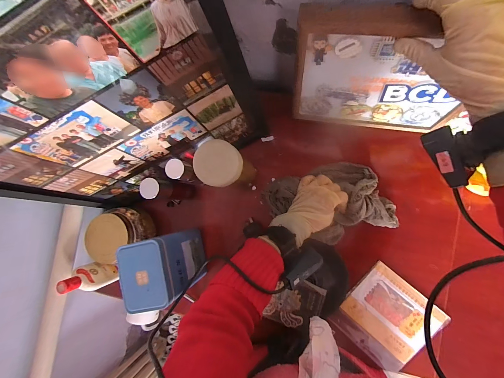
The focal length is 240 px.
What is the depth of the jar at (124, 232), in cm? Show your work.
Endpoints: (87, 253), (146, 212)
Real span ~ 14.9 cm
Apparent span = sqrt((146 - 87)**2 + (253 - 212)**2) = 72 px
Depth = focal length * real span / apparent span = 240 * 14.9 / 72 = 49.7 cm
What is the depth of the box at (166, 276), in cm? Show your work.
Endpoints: (118, 277), (205, 258)
Real span ~ 16.1 cm
Apparent span = sqrt((205 - 118)**2 + (277 - 258)**2) = 89 px
Depth = focal length * real span / apparent span = 240 * 16.1 / 89 = 43.4 cm
